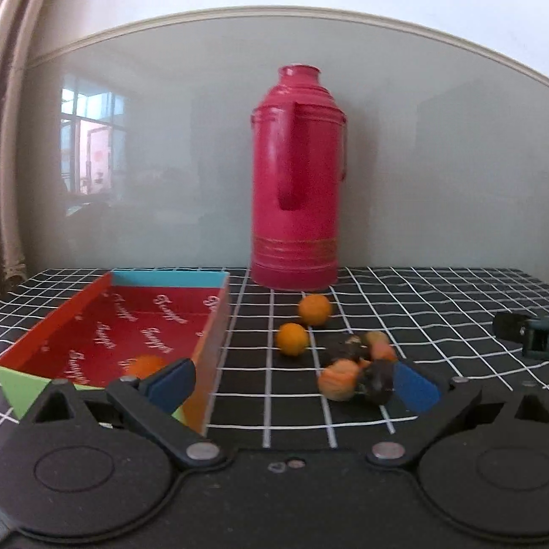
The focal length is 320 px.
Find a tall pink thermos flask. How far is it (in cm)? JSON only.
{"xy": [298, 123], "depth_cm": 39.7}
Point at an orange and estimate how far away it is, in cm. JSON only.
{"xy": [315, 309], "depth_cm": 36.3}
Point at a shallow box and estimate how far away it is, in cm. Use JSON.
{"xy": [174, 315], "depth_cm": 37.7}
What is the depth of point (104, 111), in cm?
49.5
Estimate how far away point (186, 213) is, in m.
0.578
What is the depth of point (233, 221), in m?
0.591
